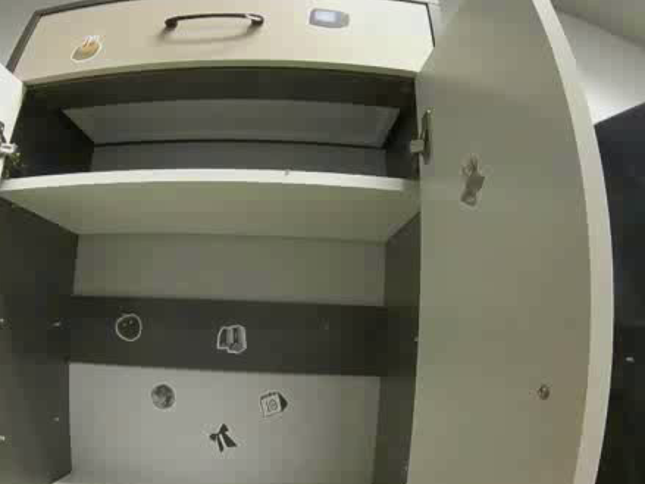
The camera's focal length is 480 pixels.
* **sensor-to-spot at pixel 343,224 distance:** 0.634 metres
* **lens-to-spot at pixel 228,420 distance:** 0.662 metres
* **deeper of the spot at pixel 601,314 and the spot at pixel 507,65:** The spot at pixel 507,65
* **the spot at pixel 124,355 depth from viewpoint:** 0.671 metres
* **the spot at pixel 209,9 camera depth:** 0.503 metres
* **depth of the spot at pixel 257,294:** 0.718 metres
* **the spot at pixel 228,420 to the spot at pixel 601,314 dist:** 0.611 metres
